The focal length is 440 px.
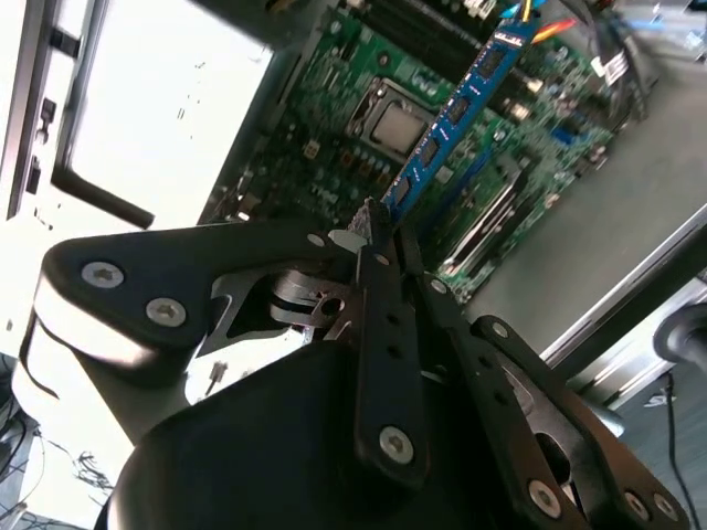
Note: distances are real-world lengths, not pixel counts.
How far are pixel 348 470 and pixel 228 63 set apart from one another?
0.669 feet

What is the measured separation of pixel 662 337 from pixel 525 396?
48.0 cm

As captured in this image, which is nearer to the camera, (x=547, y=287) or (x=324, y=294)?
(x=324, y=294)

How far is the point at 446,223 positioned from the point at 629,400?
0.364m

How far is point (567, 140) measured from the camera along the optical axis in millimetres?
356

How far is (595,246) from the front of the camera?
32.4 cm

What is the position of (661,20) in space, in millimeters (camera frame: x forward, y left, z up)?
(229, -163, 128)

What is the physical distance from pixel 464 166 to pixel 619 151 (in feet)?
0.395

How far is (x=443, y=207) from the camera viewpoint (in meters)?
0.392

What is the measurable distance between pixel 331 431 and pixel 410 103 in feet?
1.056

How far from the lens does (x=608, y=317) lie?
0.264 meters

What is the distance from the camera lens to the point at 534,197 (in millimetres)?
384

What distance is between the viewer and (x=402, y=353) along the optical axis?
8.7 cm

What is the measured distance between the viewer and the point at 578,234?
1.140ft

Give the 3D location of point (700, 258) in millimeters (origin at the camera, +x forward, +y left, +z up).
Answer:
(241, -194, 2)

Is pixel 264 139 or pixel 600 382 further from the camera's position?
pixel 600 382

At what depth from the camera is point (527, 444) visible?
7.8 centimetres

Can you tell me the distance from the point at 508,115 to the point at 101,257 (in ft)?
1.094

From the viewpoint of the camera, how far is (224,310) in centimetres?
9.7

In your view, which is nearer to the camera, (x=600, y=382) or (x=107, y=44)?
(x=107, y=44)

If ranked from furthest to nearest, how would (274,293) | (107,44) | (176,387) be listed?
(107,44), (274,293), (176,387)

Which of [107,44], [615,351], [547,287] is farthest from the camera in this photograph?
[615,351]

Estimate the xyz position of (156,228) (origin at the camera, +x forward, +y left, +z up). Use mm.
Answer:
(260, 117, 20)
